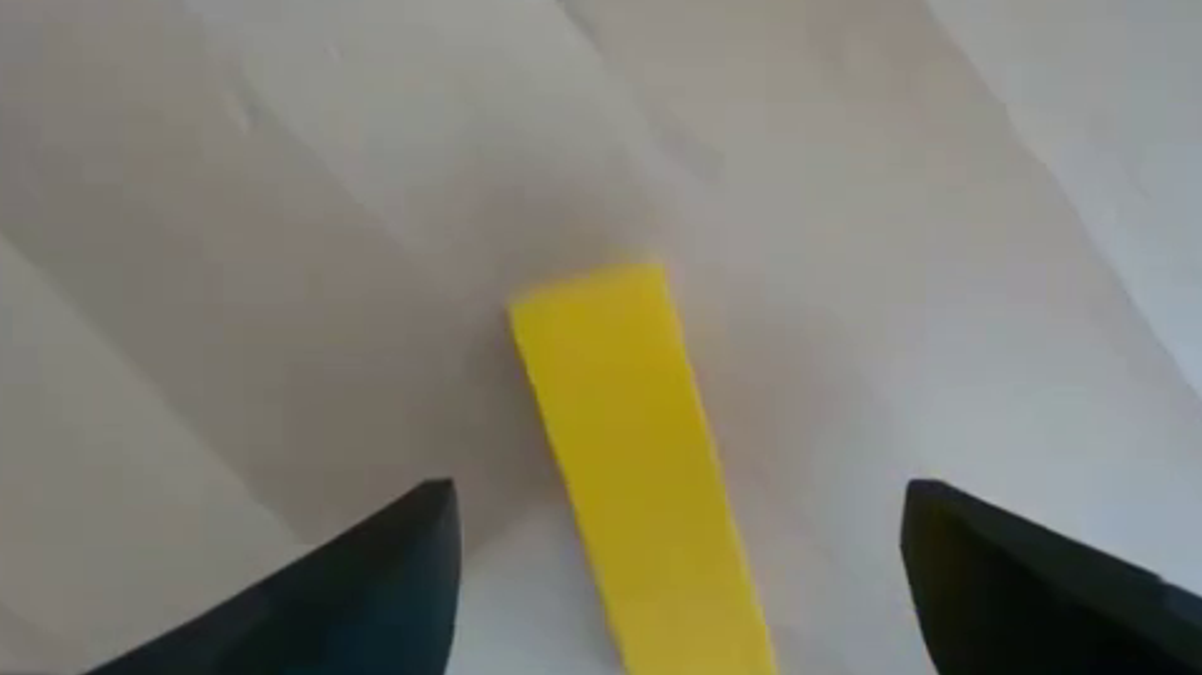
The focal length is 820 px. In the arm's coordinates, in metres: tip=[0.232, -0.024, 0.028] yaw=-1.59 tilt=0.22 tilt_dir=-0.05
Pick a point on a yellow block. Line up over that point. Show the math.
Yellow block: pixel (643, 485)
Going straight down, the gripper lands at: (671, 496)
Gap right in the picture ≈ -0.004 m
Gap up in the picture ≈ 0.002 m
Picture right, in the arm's axes = (cos(yaw), sin(yaw)) = (cos(-1.59), sin(-1.59)) = (-0.019, -1.000)
Picture up, in the arm's axes = (-sin(yaw), cos(yaw)) = (1.000, -0.019)
Move = gap right × picture right + gap up × picture up = -0.004 × (-0.019, -1.000) + 0.002 × (1.000, -0.019) = (0.002, 0.004) m
Goal = tip + move = (0.232, -0.024) + (0.002, 0.004) = (0.234, -0.020) m
Length of the move = √(0.002² + 0.004²) = 0.004 m
Lined up to begin with (within 0.02 m)? 0.004 < 0.02, so yes
